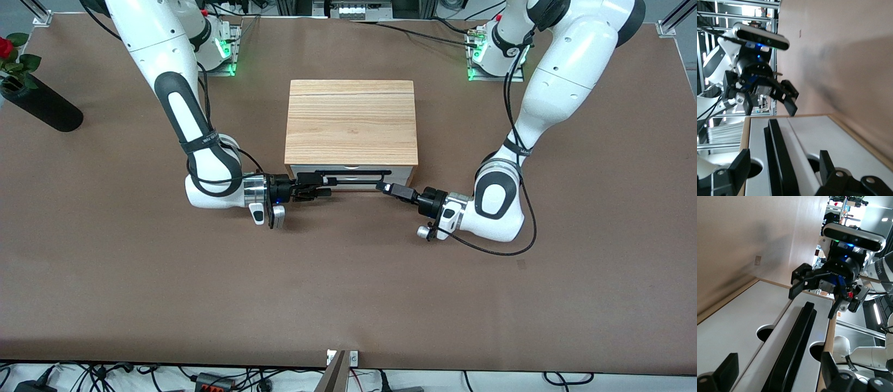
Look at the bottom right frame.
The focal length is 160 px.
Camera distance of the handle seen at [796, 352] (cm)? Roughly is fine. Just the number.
21
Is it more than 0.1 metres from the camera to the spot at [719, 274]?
Yes.
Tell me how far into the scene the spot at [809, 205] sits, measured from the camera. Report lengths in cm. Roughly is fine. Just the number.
75
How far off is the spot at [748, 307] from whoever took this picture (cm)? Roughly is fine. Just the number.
30
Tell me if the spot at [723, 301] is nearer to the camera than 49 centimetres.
Yes.
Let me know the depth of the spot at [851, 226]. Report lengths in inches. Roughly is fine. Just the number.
12
